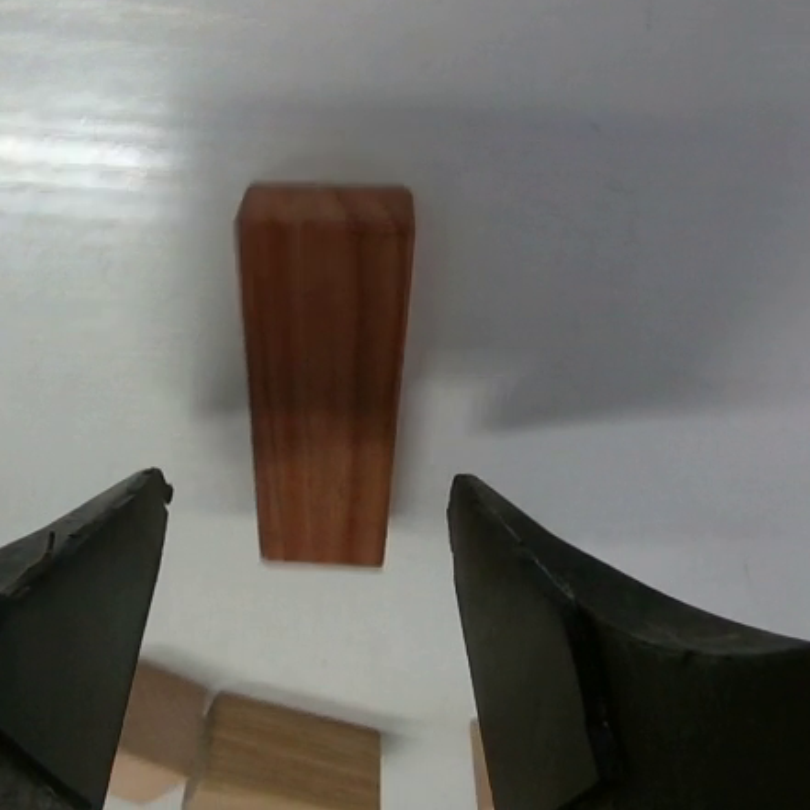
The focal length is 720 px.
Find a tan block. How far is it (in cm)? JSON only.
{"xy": [166, 704], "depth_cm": 22.5}
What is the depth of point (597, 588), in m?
0.09
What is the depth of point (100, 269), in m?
0.14
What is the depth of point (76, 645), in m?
0.10
